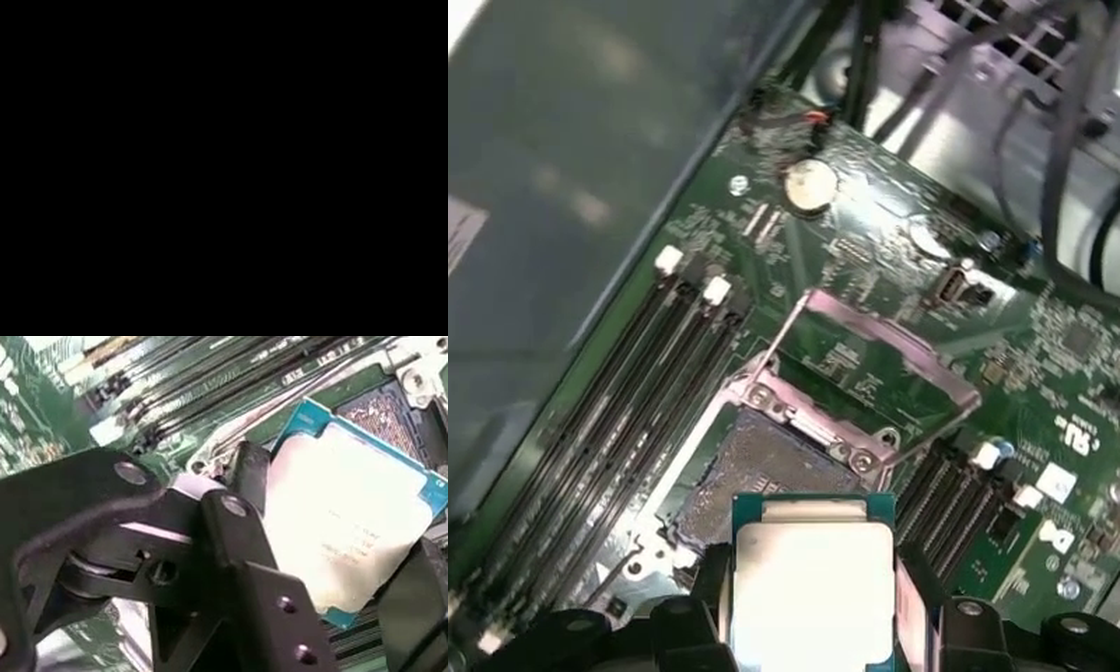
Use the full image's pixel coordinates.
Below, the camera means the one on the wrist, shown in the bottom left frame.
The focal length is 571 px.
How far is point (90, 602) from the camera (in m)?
0.104
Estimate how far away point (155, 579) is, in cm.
10.9
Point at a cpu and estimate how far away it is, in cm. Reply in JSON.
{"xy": [345, 517], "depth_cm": 14.7}
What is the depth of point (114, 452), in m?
0.112
